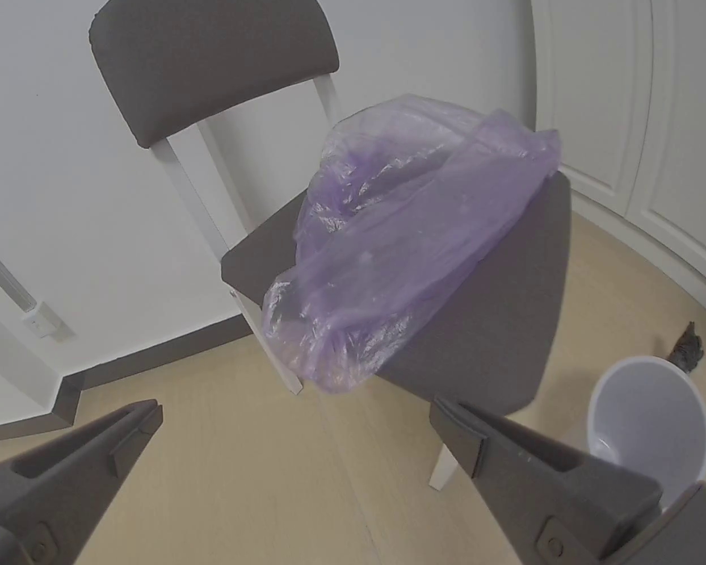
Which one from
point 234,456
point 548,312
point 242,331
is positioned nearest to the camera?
point 548,312

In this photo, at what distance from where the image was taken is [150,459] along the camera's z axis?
1.866ft

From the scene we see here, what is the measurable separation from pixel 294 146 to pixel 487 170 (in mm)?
699

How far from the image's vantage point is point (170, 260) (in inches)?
23.60

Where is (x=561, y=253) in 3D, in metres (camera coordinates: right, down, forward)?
(0.215, -0.025, 0.277)

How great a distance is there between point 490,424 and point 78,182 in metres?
0.714

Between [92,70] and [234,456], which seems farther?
[234,456]

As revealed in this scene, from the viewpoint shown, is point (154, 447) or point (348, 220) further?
point (154, 447)

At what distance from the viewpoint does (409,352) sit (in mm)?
223

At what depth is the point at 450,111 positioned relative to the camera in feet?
1.105

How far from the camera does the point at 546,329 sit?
223mm

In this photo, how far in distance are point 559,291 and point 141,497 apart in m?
0.876

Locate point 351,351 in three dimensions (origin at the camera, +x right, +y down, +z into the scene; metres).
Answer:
(0.000, 0.048, 0.203)

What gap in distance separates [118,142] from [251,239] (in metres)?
0.368

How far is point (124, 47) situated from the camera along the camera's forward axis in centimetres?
18.8

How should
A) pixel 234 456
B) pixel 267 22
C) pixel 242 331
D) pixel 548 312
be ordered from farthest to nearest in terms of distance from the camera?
pixel 242 331 > pixel 234 456 > pixel 267 22 > pixel 548 312

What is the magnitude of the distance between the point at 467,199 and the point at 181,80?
1.089 ft

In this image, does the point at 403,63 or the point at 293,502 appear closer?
the point at 293,502

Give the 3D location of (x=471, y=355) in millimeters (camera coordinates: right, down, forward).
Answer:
(87, 53, 212)

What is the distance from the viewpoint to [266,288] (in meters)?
0.308

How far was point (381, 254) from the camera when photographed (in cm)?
22.9

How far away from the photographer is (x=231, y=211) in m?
0.594

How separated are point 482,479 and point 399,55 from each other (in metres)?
1.047
